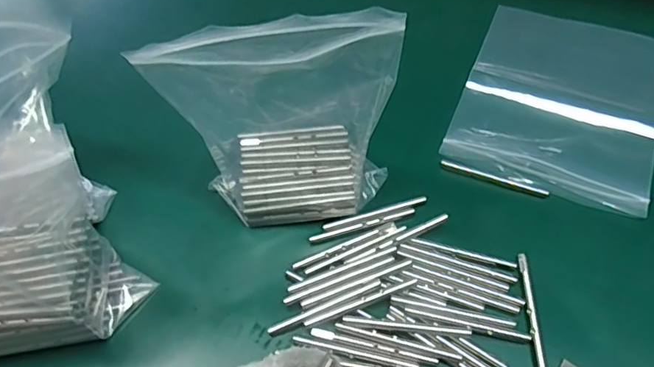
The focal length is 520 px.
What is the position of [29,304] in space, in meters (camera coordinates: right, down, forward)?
(-0.169, 0.069, 0.289)

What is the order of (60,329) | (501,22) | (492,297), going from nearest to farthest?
(60,329), (492,297), (501,22)

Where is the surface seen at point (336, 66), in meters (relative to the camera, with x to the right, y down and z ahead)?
(0.005, -0.064, 0.290)

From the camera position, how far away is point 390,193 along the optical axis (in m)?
0.39

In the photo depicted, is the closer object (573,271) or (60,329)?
(60,329)

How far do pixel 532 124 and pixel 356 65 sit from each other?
0.653 ft

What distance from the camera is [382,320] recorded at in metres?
0.33

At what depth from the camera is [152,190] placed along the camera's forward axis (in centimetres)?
40.0

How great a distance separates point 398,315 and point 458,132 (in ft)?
0.53

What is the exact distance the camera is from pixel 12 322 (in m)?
0.29

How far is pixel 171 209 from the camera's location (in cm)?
39.3

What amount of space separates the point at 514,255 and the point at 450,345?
0.08 metres

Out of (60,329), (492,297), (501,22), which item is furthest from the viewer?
(501,22)

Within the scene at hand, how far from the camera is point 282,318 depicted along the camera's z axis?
338 mm

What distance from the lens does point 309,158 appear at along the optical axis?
374mm

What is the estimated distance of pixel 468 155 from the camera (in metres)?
0.41

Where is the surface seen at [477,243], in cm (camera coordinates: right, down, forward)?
(10.4, 4.2, 36.7)

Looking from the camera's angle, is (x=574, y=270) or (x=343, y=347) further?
(x=574, y=270)

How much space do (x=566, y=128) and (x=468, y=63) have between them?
0.321 feet

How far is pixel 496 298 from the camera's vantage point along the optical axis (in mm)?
343

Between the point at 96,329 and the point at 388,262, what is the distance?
0.632ft

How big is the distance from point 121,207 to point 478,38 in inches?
13.44

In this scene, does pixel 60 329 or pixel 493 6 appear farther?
pixel 493 6
